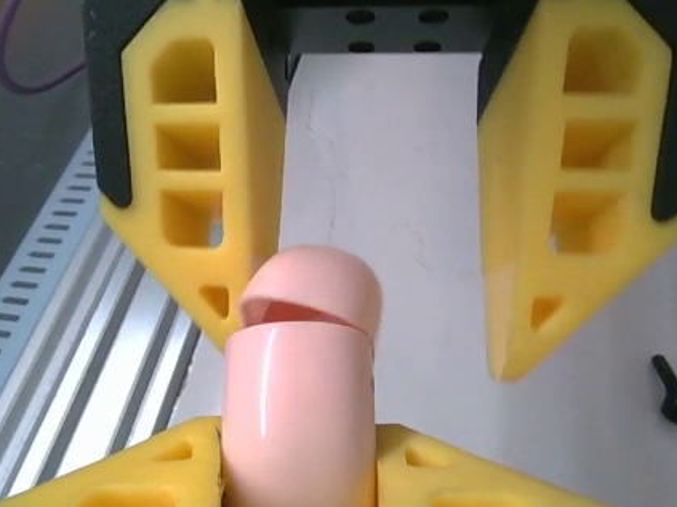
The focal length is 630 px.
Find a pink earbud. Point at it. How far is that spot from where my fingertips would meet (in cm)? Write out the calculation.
Where the fingertips would meet: pixel (303, 455), depth ≈ 9.4 cm
Pink earbud: pixel (300, 410), depth ≈ 7.5 cm
Forward = object depth - fingertip depth = 7.5 - 9.4 = -1.9 cm
Right of the fingertips ≈ -0.1 cm
Down from the fingertips ≈ -1.2 cm
Straight-line distance = sqrt(forward^2 + right^2 + down^2) = sqrt((-1.9)^2 + (-0.1)^2 + (-1.2)^2) = 2.2 cm
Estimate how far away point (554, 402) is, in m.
0.271
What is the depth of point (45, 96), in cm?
48.3
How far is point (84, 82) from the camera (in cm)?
48.7
